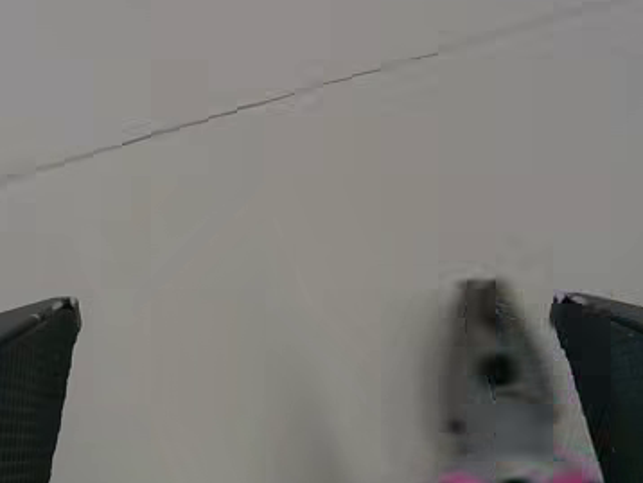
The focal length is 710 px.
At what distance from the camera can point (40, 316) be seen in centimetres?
8.5

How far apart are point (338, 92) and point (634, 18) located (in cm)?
11.7

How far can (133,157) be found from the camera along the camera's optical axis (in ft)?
0.84

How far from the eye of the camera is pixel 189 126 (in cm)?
26.6

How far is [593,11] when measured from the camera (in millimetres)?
285

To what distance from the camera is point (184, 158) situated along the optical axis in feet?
0.83

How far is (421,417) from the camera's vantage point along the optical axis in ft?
0.62

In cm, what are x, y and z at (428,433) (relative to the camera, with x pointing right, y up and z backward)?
(2.7, -5.1, -18.7)

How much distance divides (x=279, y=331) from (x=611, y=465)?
12.7cm

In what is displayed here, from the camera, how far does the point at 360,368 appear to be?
0.20 m

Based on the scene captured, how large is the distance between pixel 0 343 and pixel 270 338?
0.448ft

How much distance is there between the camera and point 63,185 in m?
0.25

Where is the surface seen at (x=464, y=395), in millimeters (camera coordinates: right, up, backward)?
(36, -40, -183)

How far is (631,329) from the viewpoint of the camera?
0.09m

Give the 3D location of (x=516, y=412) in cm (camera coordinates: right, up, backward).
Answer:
(4.7, -4.2, -17.4)

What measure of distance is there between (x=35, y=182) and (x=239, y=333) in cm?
10.5

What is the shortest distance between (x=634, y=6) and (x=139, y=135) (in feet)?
0.65

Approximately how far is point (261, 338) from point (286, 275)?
2.3cm
